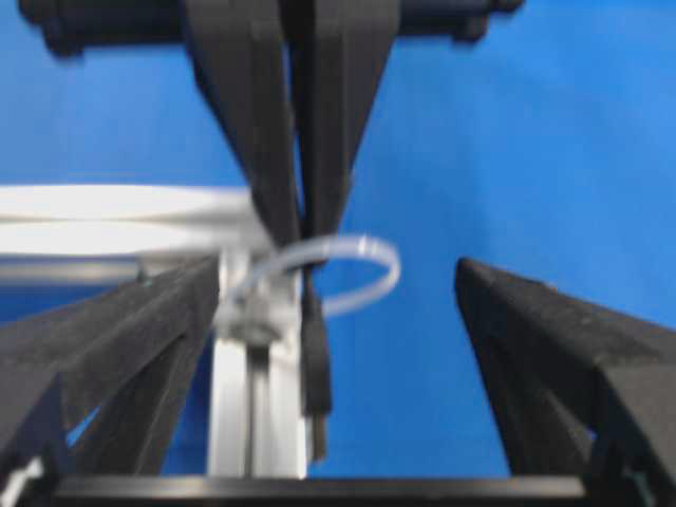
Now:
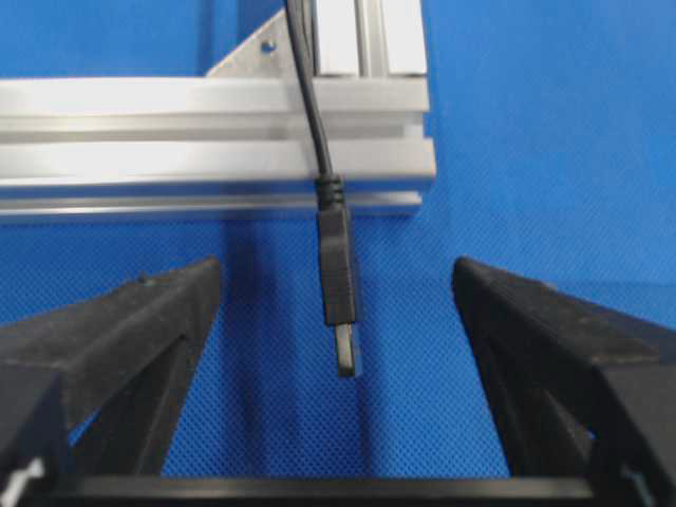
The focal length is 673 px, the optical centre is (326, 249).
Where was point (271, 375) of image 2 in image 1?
out of view
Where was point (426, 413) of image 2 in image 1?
out of view
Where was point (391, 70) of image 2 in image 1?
out of view
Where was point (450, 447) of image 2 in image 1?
out of view
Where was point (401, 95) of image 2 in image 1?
out of view
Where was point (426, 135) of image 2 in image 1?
out of view
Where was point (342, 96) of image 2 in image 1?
out of view
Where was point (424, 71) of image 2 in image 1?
out of view
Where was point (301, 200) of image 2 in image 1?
out of view
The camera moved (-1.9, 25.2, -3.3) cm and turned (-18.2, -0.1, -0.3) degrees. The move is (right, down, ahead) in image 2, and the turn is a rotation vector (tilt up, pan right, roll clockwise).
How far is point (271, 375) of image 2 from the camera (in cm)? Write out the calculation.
Match in image 1: out of view, so can't triangulate
Depth ≈ 18.4 cm
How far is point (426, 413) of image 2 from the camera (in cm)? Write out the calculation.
Match in image 1: out of view, so can't triangulate
Depth ≈ 18.5 cm
